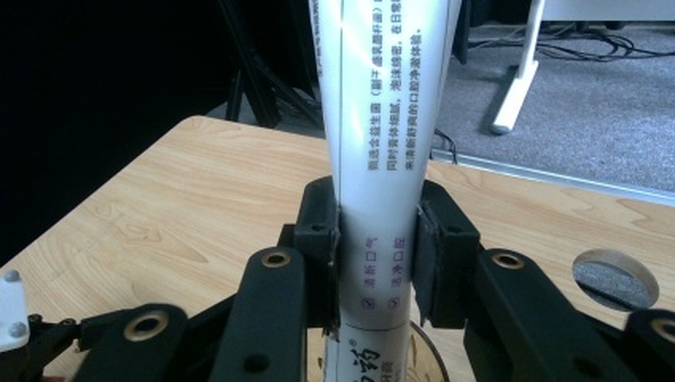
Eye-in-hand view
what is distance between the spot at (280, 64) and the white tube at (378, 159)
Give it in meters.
Approximately 1.461 meters.
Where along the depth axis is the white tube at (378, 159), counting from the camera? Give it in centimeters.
Approximately 8.0 centimeters.
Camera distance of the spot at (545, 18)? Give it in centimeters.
Approximately 127.5 centimeters.
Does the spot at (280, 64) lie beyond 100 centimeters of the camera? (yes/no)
Yes.
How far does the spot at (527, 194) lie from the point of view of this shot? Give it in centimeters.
Approximately 31.3 centimeters.
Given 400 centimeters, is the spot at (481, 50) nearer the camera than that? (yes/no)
Yes.
